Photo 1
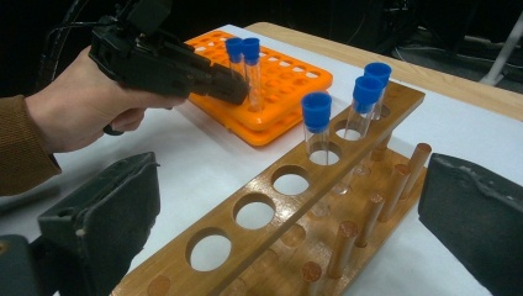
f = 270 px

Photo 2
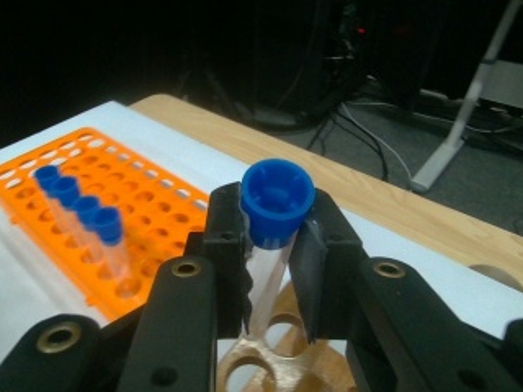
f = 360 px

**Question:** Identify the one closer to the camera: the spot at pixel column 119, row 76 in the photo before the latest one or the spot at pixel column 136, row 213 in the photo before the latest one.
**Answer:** spot at pixel column 136, row 213 in the photo before the latest one

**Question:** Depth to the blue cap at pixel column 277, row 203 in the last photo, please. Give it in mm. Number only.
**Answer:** 81

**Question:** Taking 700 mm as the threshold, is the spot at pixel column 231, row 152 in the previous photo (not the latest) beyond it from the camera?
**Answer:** no

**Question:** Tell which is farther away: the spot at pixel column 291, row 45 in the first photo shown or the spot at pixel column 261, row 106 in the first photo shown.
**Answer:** spot at pixel column 291, row 45 in the first photo shown

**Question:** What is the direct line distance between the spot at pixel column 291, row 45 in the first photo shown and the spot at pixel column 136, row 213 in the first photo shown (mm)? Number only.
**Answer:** 526

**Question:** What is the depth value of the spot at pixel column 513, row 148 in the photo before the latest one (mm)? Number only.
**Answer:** 269

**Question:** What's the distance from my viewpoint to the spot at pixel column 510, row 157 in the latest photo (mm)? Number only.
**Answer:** 1588

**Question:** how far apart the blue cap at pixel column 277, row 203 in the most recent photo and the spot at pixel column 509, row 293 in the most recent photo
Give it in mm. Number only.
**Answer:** 315

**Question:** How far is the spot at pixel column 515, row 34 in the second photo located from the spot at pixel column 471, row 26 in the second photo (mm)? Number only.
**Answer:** 293

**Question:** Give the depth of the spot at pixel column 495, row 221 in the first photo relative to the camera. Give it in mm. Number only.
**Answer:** 64

